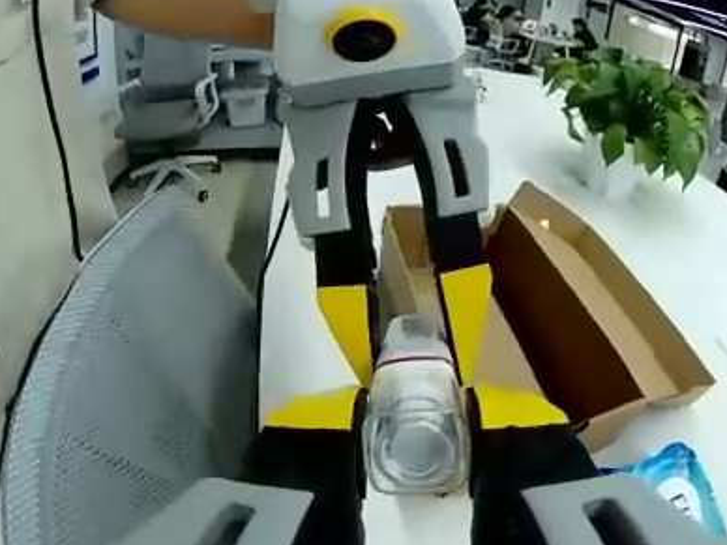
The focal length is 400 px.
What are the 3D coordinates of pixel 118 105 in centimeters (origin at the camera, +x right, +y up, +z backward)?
(-148.3, 89.9, -185.2)

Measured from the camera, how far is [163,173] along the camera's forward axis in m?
2.016

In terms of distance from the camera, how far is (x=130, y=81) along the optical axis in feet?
6.113

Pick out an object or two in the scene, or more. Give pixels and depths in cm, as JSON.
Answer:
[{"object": "green potted plant", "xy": [634, 111], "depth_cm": 52.8}, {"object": "brown cardboard shoe box", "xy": [572, 308], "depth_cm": 33.1}]

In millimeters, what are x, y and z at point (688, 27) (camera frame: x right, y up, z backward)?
(4855, 3574, -3532)

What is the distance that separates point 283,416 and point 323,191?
0.323 feet

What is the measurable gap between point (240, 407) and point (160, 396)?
10.0 cm

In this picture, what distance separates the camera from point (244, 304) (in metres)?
0.418

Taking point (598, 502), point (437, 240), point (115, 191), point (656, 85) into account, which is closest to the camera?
point (598, 502)

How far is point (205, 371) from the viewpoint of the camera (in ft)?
1.064

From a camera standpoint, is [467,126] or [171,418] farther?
[171,418]

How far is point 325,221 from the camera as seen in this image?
160mm

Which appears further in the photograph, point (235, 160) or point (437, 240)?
point (235, 160)

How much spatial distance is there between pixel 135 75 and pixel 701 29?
705.3 centimetres

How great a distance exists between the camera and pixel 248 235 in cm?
191.1

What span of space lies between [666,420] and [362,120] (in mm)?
410

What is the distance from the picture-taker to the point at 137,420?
0.760ft

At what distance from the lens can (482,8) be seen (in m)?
5.312
